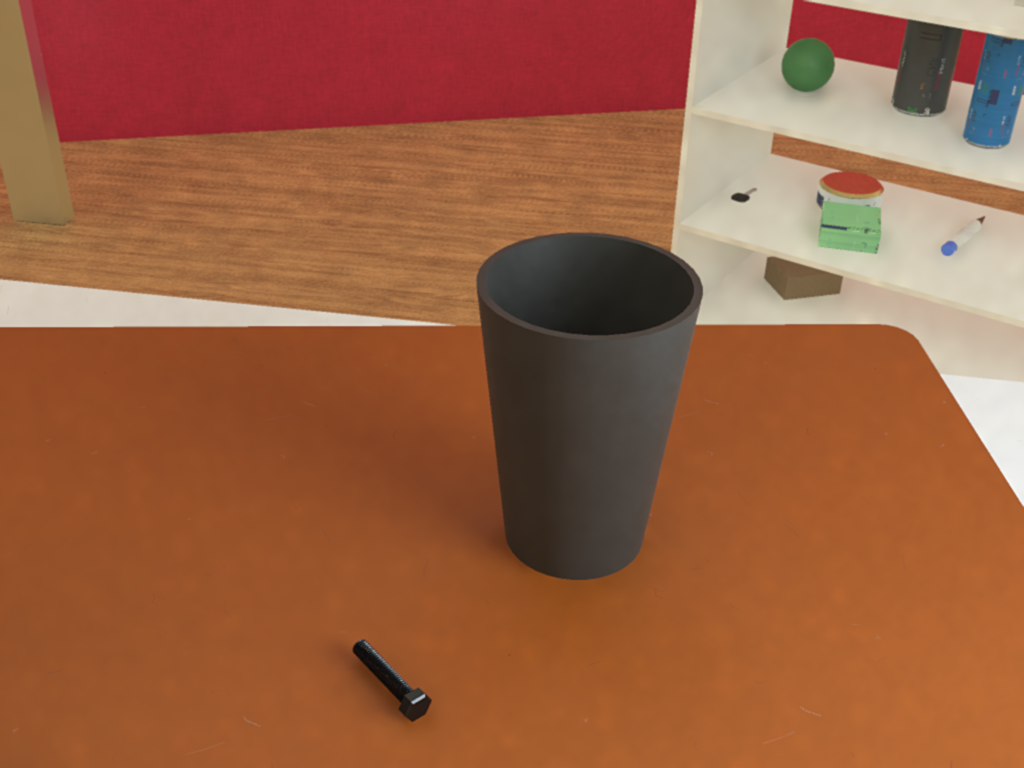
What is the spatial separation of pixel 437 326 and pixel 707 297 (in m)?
1.177

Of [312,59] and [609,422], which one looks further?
[312,59]

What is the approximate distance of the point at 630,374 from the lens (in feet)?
1.246

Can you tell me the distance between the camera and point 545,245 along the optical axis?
429mm

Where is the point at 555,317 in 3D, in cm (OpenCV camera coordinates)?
(1.6, -2.5, 44.3)

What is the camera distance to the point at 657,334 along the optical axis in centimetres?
37.4

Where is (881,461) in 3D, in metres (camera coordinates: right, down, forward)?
(0.158, 0.033, 0.504)

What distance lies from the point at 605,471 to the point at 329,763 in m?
0.131

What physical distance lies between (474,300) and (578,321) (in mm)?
1605

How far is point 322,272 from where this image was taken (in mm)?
2119

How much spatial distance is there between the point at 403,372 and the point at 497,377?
0.532 ft

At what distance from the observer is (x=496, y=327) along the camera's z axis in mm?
386

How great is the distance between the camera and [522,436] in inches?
15.93

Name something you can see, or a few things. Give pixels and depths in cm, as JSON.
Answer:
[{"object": "cup", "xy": [583, 391], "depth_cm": 38.2}]

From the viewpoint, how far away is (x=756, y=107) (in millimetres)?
1473

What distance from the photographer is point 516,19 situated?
2660 millimetres

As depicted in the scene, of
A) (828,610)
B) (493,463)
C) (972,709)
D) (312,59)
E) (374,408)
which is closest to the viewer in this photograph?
(972,709)

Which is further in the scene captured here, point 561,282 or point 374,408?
point 374,408
